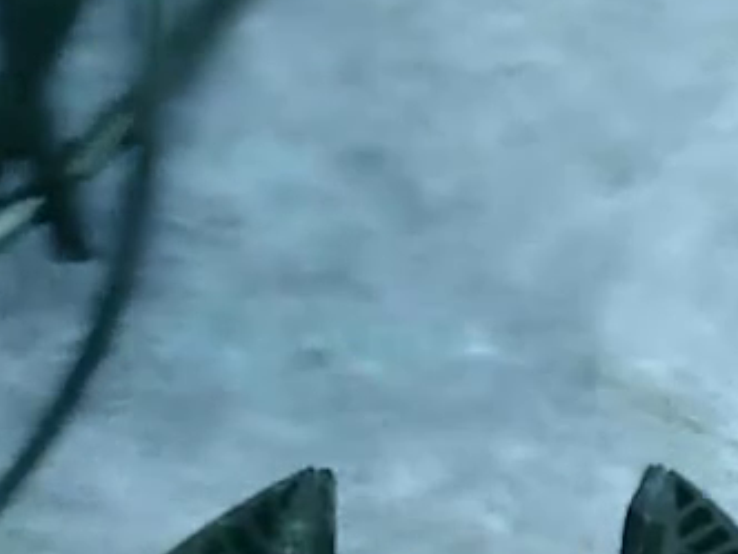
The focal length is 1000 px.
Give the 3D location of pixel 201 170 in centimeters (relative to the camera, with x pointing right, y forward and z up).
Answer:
(-2.2, 13.4, 1.4)

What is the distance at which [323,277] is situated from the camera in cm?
13.5

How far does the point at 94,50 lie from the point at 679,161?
3.08 inches

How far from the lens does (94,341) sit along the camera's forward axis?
0.135 meters

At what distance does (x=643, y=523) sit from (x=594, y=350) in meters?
0.029

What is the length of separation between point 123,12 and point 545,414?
3.04 inches

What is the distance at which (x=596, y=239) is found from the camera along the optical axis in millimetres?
134

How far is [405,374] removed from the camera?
0.444 feet

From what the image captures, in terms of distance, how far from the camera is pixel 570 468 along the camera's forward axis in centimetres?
13.6

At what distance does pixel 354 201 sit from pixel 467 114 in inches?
0.74

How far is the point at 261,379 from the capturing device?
0.135 meters

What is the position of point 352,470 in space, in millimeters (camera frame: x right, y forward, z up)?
(-2, 136, -26)

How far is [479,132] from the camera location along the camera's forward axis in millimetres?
133

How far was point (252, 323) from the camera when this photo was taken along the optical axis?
135 millimetres

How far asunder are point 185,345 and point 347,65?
0.043 metres

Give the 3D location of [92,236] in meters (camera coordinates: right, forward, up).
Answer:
(-0.037, 0.134, 0.005)

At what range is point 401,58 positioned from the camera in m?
0.133

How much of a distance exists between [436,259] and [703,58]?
44 millimetres
